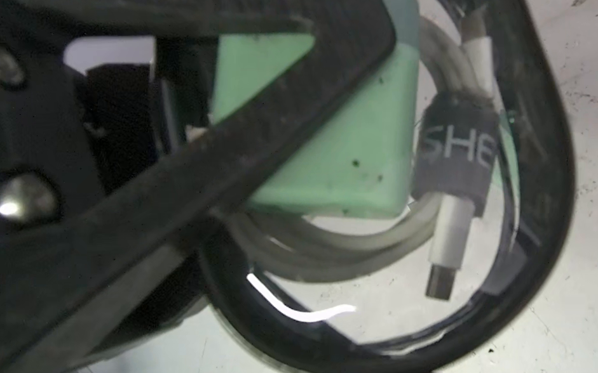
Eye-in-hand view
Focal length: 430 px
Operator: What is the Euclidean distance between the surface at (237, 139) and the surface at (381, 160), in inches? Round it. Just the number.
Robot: 1
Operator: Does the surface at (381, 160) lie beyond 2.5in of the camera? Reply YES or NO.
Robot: YES
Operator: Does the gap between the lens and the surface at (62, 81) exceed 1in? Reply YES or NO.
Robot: YES
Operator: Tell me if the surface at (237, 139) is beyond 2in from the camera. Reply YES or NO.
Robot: YES
